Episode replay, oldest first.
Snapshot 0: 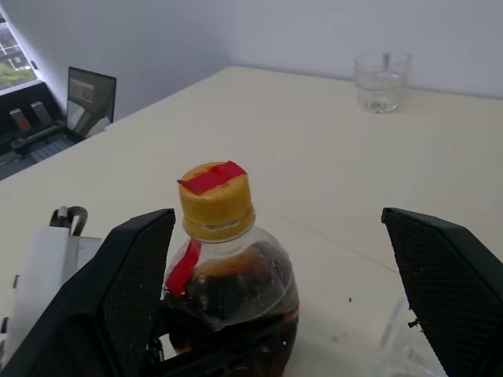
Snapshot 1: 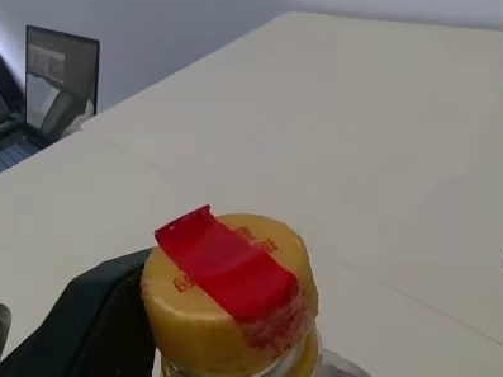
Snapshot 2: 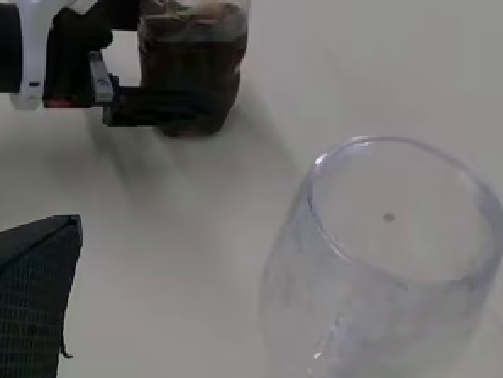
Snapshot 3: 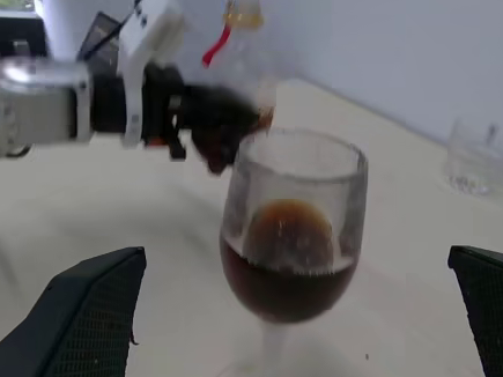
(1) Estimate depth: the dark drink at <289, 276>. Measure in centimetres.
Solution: 19.5
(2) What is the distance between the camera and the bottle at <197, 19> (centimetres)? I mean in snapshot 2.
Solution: 37.1
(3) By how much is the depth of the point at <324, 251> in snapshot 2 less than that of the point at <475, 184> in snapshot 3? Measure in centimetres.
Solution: 40.6
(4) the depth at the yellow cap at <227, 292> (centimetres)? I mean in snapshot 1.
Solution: 7.4
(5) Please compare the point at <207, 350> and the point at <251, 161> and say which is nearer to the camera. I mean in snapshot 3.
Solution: point at <251, 161>
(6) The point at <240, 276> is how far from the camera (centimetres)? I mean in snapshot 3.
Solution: 20.8
